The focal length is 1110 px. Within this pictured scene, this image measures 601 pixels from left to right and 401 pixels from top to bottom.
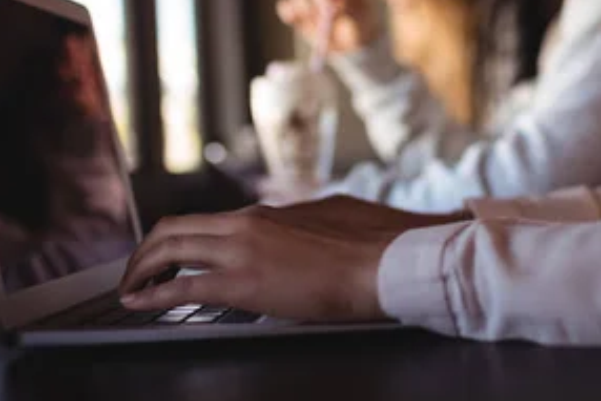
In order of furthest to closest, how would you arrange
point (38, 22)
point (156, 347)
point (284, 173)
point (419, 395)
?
point (284, 173) → point (38, 22) → point (156, 347) → point (419, 395)

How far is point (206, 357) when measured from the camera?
0.68m

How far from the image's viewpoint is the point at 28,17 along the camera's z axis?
0.89m

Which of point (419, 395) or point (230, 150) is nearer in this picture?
point (419, 395)

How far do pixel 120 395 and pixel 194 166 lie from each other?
5.97 ft

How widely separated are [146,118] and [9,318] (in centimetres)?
138

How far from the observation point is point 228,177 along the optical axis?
2.02m

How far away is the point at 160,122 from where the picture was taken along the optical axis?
217cm

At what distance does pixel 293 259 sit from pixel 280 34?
2319mm

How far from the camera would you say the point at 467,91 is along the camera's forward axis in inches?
102

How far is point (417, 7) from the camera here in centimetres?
268

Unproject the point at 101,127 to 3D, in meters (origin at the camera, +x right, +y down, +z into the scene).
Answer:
(-0.18, -0.07, 1.01)

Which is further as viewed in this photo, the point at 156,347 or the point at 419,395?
the point at 156,347

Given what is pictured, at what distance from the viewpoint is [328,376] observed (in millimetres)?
613

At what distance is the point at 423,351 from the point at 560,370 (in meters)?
0.10

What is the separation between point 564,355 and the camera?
0.62m

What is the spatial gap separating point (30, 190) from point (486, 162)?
821 millimetres

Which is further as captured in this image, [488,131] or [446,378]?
[488,131]

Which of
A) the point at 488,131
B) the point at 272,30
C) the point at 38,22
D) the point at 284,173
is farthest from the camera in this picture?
the point at 272,30

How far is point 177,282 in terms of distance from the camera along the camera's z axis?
69cm

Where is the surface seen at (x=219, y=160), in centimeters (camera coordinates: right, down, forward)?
(-17, -9, 243)

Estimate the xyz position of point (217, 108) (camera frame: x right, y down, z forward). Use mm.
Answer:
(-199, -224, 2685)

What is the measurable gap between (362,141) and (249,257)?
7.92ft
